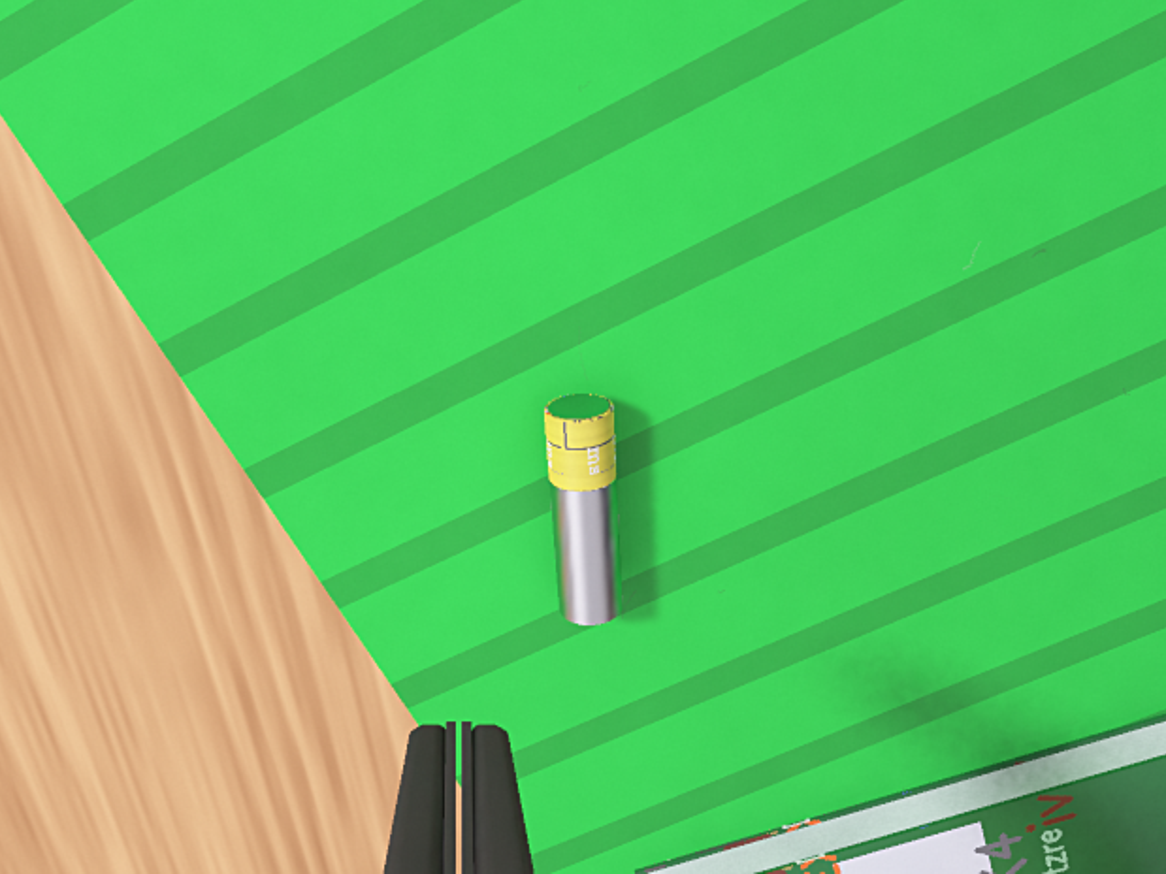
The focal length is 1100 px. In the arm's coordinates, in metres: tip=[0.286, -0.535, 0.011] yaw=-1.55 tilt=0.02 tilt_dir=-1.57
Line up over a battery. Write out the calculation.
Battery: pixel (584, 507)
Where the gripper would land: (448, 439)
Offset right in the picture ≈ 0.028 m
Offset up in the picture ≈ -0.010 m
Picture right, in the arm's axes = (cos(yaw), sin(yaw)) = (cos(-1.55), sin(-1.55)) = (0.021, -1.000)
Picture up, in the arm's axes = (-sin(yaw), cos(yaw)) = (1.000, 0.021)
Move = offset right × picture right + offset up × picture up = 0.028 × (0.021, -1.000) + (-0.010) × (1.000, 0.021) = (-0.009, -0.028) m
New position = tip + move = (0.286, -0.535) + (-0.009, -0.028) = (0.277, -0.563) m
Distance to move = √((-0.009)² + (-0.028)²) = 0.029 m
Lined up before the move (within 0.02 m)? 0.029 ≥ 0.02, so no
